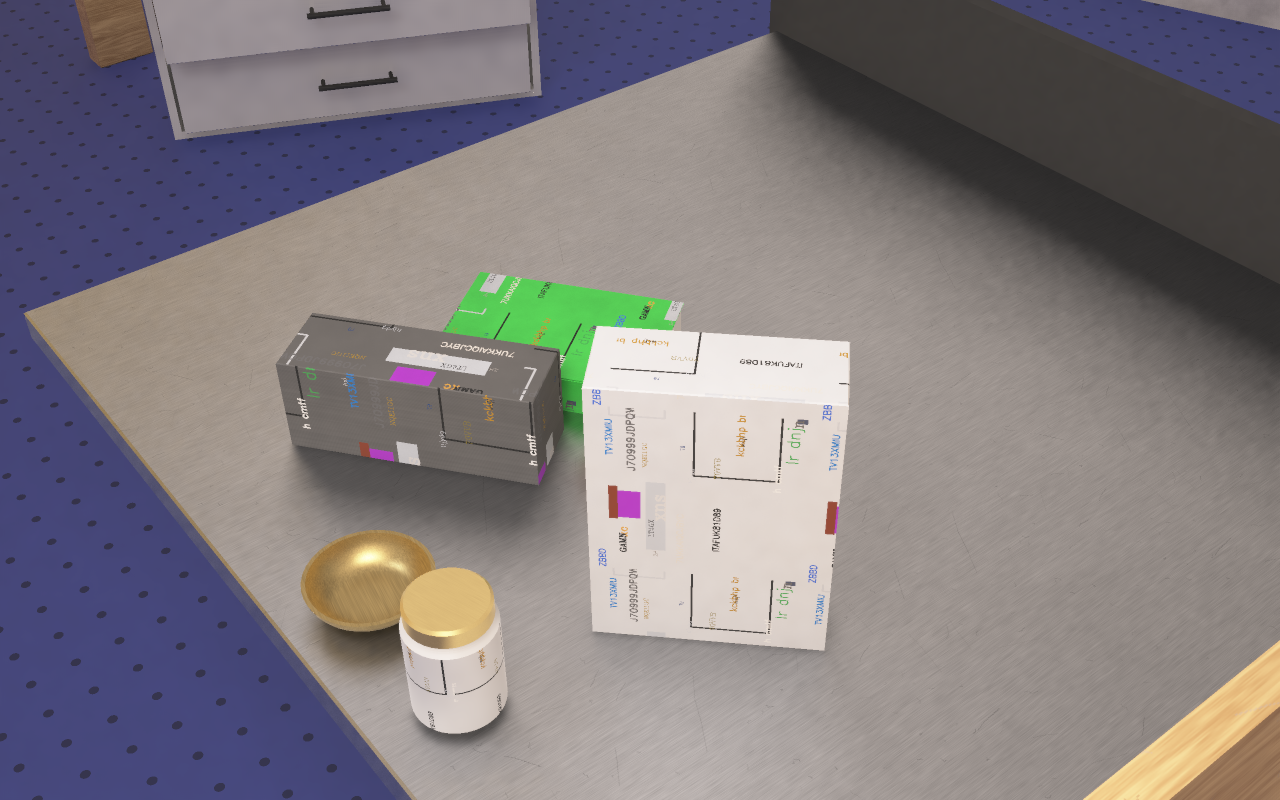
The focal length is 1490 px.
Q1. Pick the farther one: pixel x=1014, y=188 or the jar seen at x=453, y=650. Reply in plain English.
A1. Of pixel x=1014, y=188 and the jar seen at x=453, y=650, the more distant from the viewpoint is pixel x=1014, y=188.

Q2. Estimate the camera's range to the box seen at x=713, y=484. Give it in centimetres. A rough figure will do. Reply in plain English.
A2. The box seen at x=713, y=484 has a depth from the camera of 92 centimeters.

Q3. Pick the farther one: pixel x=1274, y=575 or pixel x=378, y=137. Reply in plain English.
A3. Out of pixel x=1274, y=575 and pixel x=378, y=137, the one further from the camera is pixel x=378, y=137.

